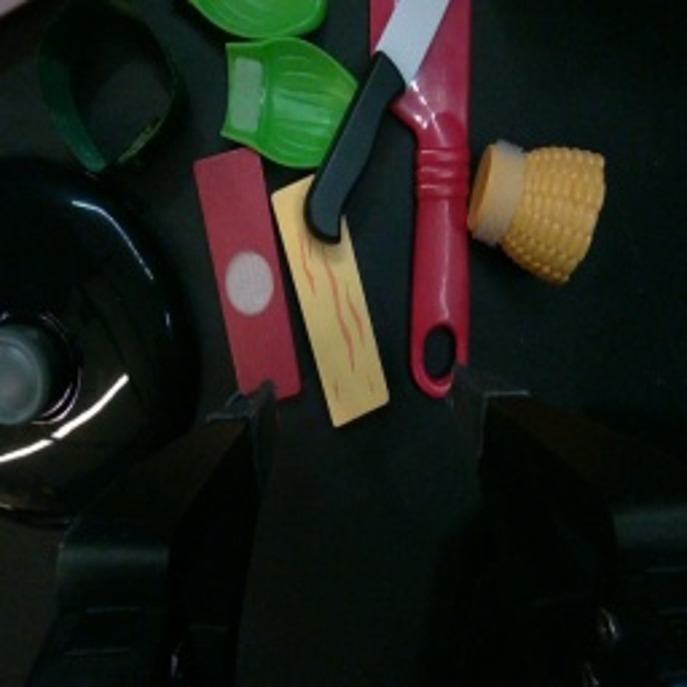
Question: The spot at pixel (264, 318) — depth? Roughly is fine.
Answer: Roughly 17 centimeters.

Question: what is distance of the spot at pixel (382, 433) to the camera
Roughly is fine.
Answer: Roughly 19 centimeters.

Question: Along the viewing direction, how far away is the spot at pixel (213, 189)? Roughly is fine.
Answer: 16 centimeters from the camera.

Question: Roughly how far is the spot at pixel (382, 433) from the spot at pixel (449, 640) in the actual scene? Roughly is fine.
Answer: I get 9 centimeters.

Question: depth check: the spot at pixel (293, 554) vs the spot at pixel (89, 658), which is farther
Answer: I'd go with the spot at pixel (293, 554).

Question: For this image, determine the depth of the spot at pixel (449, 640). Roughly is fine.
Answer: 21 centimeters from the camera.

